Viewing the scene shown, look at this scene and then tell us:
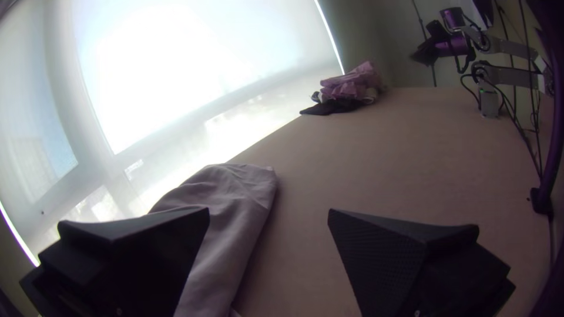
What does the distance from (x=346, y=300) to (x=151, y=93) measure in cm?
71.3

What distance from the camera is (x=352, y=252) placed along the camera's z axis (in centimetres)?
7.9

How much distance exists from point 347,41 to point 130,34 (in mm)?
1312

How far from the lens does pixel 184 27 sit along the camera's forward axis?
1.888 ft

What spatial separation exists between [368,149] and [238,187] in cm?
23.7

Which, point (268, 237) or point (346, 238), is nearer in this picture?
point (346, 238)

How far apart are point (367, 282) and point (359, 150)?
1.000ft

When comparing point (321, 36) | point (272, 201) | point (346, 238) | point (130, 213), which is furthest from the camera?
point (321, 36)

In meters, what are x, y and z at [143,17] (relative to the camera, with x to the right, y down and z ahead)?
(-0.435, -0.509, 0.470)

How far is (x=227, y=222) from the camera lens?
25.6 cm

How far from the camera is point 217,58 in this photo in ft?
2.232

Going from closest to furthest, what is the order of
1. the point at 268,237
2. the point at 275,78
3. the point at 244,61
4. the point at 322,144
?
1. the point at 268,237
2. the point at 322,144
3. the point at 244,61
4. the point at 275,78

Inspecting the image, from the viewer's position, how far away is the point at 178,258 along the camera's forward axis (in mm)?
72

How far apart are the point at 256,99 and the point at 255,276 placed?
0.725m

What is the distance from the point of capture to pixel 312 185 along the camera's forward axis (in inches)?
11.81

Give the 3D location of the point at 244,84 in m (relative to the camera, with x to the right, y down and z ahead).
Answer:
(-0.095, -0.308, 0.763)

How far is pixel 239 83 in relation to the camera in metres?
0.752

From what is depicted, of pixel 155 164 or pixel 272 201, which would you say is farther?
pixel 155 164

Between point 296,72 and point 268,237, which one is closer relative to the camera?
point 268,237

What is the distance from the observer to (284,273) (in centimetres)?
18.3

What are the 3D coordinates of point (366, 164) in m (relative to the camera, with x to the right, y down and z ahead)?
(0.154, 0.004, 0.292)

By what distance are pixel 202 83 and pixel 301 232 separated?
63.3cm

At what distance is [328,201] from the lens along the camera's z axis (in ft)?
0.840
